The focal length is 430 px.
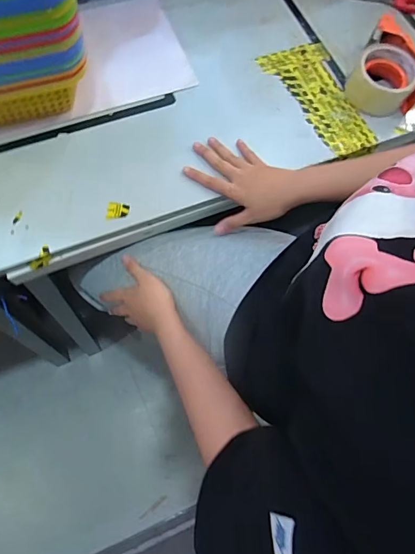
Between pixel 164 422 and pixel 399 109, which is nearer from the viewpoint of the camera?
pixel 399 109

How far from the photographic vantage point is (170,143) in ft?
2.04

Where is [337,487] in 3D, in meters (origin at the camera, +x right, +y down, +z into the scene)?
(0.090, 0.150, 0.313)

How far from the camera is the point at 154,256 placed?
596 millimetres

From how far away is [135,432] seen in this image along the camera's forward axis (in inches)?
46.76

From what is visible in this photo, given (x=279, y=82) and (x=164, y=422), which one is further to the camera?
(x=164, y=422)

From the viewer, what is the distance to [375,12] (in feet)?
2.48

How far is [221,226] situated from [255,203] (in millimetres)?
57

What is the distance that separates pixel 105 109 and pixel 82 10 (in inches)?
7.73

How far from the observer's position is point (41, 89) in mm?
536

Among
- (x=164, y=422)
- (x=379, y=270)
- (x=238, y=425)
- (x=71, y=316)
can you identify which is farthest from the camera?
(x=164, y=422)

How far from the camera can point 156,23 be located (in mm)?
690

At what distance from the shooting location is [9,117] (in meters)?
0.58

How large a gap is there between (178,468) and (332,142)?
35.79 inches

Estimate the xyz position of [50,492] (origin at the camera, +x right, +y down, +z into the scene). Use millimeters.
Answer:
(-429, 578, 1121)

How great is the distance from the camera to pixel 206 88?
0.66 m

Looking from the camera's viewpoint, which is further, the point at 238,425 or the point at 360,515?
the point at 238,425

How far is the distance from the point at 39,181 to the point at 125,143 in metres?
0.13

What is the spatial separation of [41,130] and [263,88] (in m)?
0.34

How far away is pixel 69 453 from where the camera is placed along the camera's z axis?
1.16 meters

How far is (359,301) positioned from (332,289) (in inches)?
0.91

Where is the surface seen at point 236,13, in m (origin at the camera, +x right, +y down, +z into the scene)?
(0.044, -0.447, 0.730)

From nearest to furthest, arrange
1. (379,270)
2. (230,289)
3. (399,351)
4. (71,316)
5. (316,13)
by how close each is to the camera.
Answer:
(379,270)
(399,351)
(230,289)
(316,13)
(71,316)
